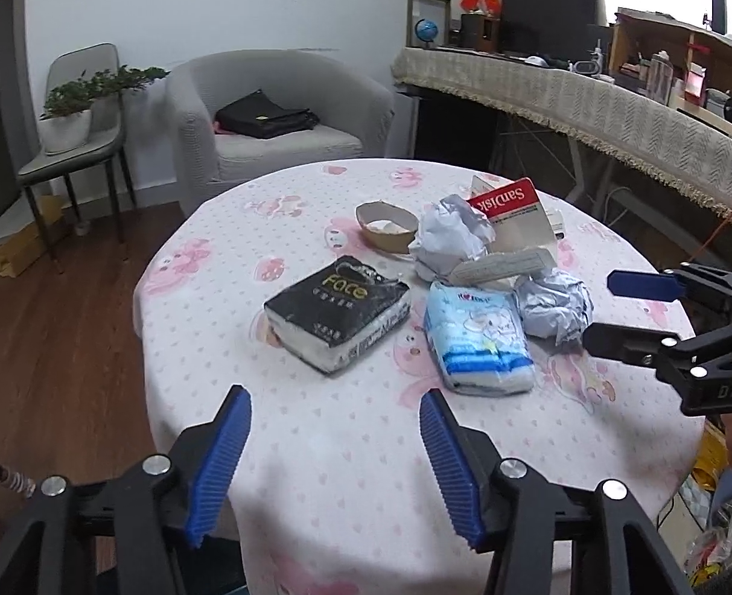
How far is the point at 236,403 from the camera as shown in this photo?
0.10m

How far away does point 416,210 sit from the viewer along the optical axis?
0.36 meters

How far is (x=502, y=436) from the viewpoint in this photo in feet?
0.55

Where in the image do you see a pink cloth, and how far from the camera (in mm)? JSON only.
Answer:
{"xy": [336, 480], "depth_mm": 144}

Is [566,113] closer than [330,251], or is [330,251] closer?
[330,251]

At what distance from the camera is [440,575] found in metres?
0.11

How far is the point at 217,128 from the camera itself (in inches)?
47.49

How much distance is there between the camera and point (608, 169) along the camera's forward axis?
3.240 feet

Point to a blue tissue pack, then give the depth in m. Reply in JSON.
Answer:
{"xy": [481, 338], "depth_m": 0.193}

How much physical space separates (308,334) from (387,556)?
0.11m

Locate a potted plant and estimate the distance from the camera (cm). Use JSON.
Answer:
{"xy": [70, 111], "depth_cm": 83.0}

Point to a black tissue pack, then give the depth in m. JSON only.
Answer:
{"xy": [336, 311], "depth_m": 0.199}

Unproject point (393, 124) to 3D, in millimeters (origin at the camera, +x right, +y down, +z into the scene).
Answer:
(144, -819, 1629)

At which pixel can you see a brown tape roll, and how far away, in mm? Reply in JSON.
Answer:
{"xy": [387, 226], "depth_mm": 295}

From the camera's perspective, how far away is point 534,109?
94.2cm

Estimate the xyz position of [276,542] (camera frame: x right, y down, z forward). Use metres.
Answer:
(-0.034, 0.101, 0.125)

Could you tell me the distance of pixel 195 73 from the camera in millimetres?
1086

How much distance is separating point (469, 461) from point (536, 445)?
0.359ft

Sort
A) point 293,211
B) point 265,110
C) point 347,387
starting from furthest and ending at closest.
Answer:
point 265,110
point 293,211
point 347,387

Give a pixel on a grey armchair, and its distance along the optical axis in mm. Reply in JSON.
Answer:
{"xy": [287, 156], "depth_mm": 1033}

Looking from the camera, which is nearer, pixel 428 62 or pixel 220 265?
pixel 220 265

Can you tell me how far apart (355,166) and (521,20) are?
1558mm

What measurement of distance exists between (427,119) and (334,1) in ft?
2.32
